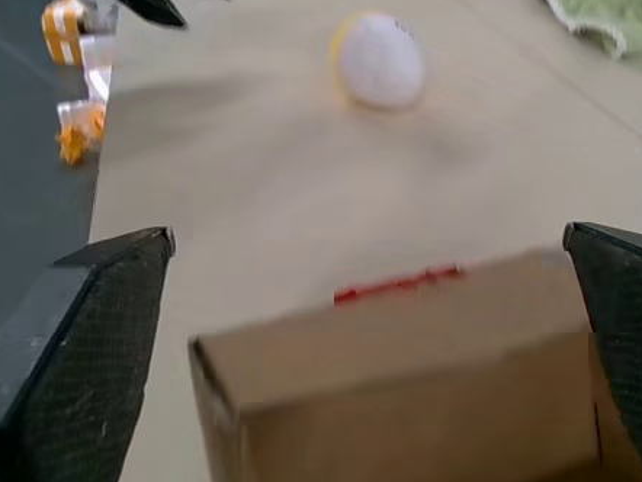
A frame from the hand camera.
[INFO] the spot at <109, 246> camera distance: 0.090 metres
[INFO] Euclidean the spot at <548, 29>–the spot at <109, 246>: 0.646 metres
[INFO] the spot at <626, 280> distance from viewpoint: 0.081 metres
[INFO] depth of the spot at <577, 116>: 0.452 metres
[INFO] shallower of the spot at <525, 73> and the spot at <41, 388>: the spot at <41, 388>
